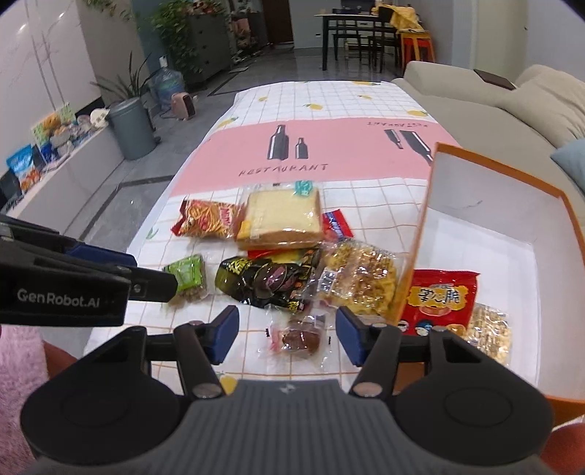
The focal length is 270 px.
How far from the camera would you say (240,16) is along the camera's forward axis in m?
3.691

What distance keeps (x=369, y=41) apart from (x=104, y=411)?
4179mm

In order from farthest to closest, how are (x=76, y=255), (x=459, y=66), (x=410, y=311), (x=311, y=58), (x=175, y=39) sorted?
1. (x=311, y=58)
2. (x=175, y=39)
3. (x=459, y=66)
4. (x=410, y=311)
5. (x=76, y=255)

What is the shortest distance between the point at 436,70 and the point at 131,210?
1.521m

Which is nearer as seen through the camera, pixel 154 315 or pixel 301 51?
pixel 154 315

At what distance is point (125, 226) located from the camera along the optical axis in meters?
1.092

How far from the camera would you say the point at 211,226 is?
1.175ft

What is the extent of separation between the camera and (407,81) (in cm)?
96.8

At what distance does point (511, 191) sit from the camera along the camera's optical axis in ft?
0.910

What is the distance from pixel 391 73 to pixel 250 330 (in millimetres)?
3358

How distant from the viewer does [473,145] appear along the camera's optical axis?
0.521 meters

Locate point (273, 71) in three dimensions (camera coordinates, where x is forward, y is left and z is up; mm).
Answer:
(2907, 195, 2175)

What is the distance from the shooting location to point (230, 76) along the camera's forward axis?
9.877ft

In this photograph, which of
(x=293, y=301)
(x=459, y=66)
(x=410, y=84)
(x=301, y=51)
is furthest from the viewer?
(x=301, y=51)

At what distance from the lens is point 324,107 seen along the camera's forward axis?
702 mm

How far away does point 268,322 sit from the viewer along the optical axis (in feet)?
0.942

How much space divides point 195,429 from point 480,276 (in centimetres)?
35.8

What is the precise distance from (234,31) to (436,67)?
14.846 feet

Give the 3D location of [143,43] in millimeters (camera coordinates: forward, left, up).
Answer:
(1785, 1391, 1933)

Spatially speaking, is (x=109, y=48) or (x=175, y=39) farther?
(x=175, y=39)

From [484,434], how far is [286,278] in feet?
0.859

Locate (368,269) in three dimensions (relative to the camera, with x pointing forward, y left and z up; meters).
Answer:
(0.287, -0.085, -0.024)

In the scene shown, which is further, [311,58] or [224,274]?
[311,58]
